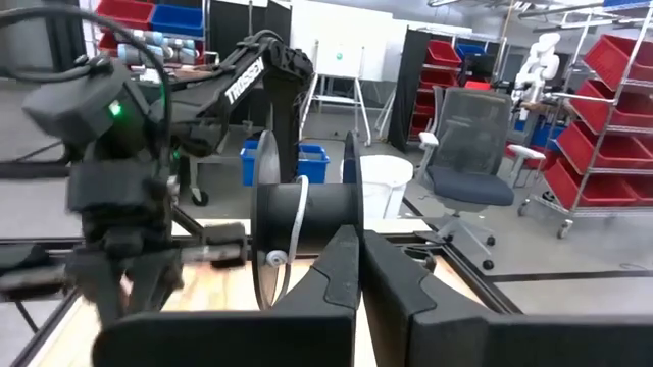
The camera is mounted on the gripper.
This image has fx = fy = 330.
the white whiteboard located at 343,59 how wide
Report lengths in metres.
0.431 meters
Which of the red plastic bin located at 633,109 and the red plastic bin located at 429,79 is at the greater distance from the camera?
the red plastic bin located at 429,79
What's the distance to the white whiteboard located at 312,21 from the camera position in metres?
4.275 meters
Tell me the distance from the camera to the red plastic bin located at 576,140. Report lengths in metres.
2.577 meters
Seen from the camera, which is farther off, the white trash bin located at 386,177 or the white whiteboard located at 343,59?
the white whiteboard
